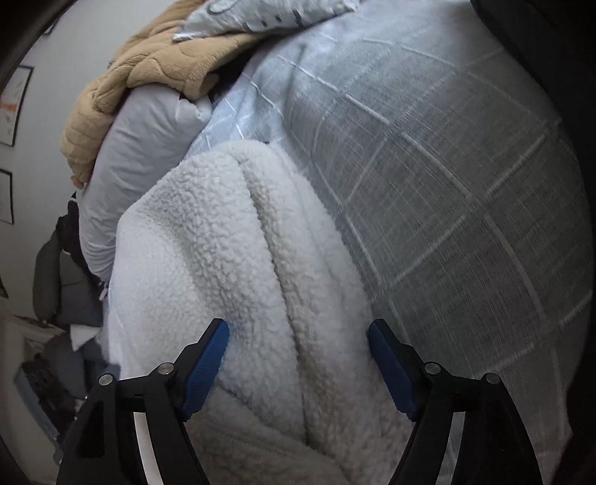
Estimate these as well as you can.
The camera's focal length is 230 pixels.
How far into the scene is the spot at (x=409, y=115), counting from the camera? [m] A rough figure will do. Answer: That's 0.10m.
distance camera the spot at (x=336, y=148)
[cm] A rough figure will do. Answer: Maybe 15cm.
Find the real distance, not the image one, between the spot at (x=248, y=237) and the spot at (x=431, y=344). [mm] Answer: roughly 109mm
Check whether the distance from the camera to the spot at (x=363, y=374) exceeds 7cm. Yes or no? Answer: Yes
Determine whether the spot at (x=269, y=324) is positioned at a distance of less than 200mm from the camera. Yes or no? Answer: Yes
